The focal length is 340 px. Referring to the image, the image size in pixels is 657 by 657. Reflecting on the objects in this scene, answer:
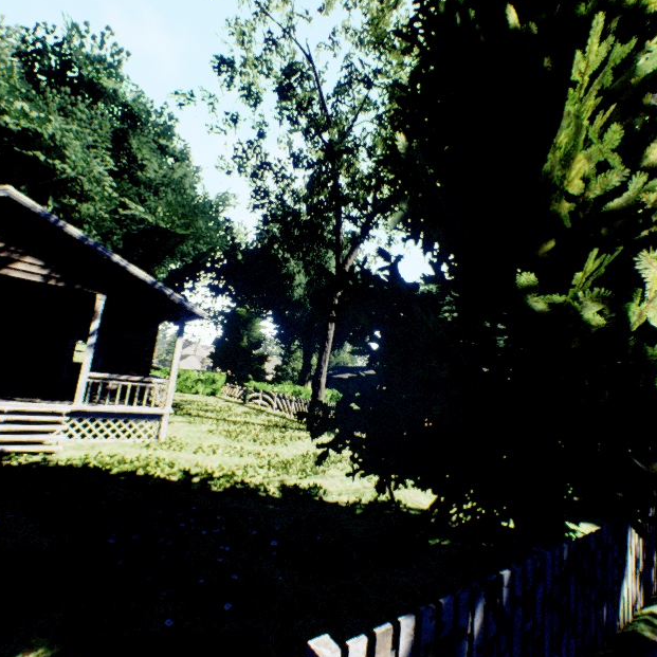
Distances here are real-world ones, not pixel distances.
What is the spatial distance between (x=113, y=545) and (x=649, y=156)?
8361 millimetres

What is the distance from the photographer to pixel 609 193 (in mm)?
4076

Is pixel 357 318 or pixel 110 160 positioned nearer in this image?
pixel 357 318

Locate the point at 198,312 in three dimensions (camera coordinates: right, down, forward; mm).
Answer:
(-4530, -535, 11747)

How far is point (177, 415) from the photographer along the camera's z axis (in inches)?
692

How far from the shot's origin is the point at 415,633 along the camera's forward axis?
3691 millimetres

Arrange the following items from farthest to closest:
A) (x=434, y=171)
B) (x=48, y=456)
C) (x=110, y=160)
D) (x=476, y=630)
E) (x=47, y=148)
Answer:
(x=110, y=160) → (x=47, y=148) → (x=48, y=456) → (x=434, y=171) → (x=476, y=630)

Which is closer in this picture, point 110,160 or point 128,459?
point 128,459

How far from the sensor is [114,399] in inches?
521

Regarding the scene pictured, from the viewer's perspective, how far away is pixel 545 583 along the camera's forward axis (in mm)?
3001

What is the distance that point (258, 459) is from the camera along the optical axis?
1044 cm

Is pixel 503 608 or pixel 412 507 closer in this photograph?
pixel 503 608

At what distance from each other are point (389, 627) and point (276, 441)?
12414 mm

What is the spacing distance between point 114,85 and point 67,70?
3318 mm

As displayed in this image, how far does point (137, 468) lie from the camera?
26.7 ft

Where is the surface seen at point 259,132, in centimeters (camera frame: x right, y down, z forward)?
(-306, -865, 1506)

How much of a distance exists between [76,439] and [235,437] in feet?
17.0

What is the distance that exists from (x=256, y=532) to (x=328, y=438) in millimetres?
10558

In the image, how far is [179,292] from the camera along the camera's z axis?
48310 mm

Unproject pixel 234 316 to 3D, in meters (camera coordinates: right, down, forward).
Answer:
(-19.38, -2.29, 69.42)

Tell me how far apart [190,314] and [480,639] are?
1220cm

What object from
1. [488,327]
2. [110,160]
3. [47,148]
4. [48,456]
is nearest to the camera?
[48,456]

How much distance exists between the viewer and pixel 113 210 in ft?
94.2
